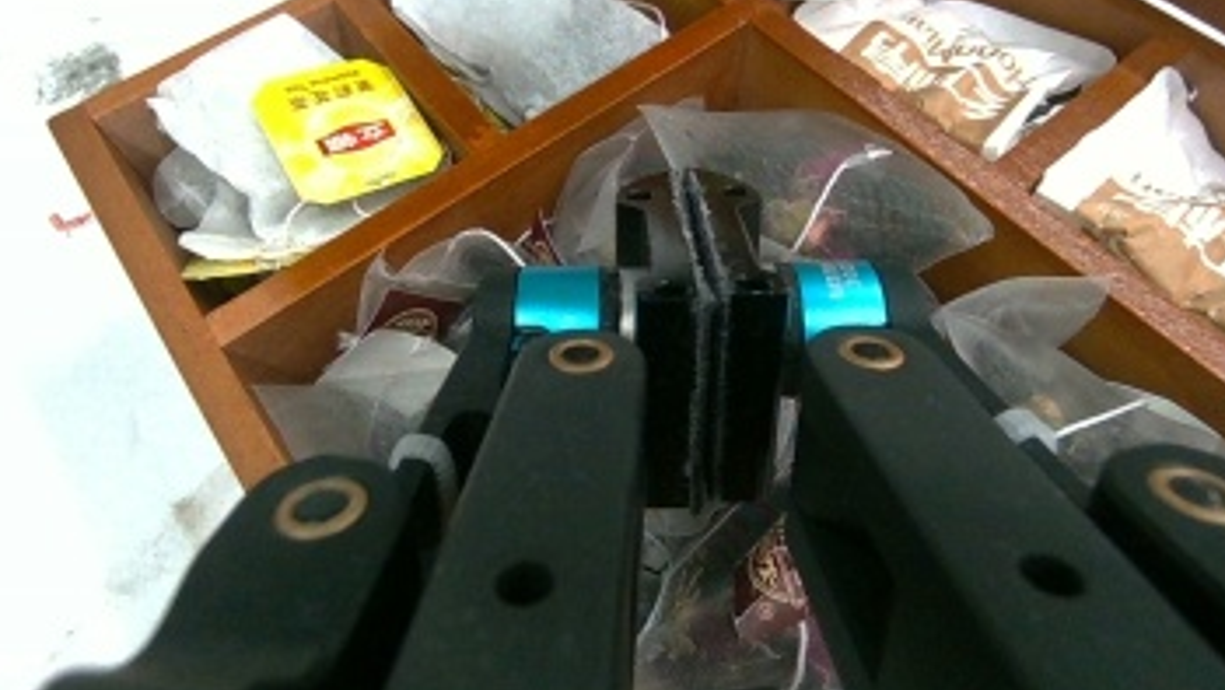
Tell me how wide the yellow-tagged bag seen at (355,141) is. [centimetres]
2.6 centimetres
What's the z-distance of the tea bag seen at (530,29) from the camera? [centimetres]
15.9 centimetres
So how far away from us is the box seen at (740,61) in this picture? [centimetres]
16.1 centimetres
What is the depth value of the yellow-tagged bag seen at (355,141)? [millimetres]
145 millimetres
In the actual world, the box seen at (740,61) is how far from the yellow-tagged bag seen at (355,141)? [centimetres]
8.0 centimetres
